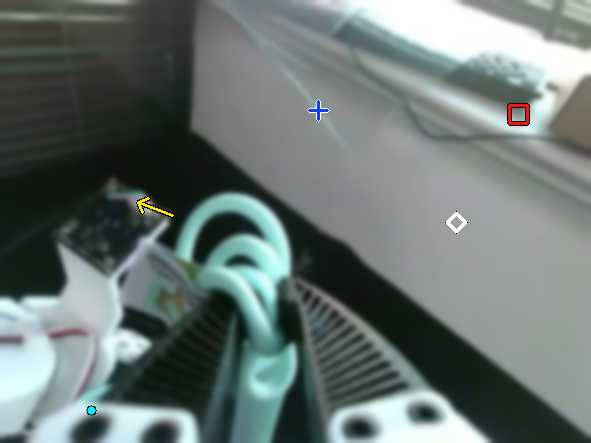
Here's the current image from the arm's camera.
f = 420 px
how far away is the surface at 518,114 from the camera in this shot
About 39.3 cm
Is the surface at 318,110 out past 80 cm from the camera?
No
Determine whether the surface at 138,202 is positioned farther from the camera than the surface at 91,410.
Yes
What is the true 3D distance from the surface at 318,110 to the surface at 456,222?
About 22.0 cm
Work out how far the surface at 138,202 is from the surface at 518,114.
About 35.3 cm
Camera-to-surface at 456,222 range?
About 46.1 cm
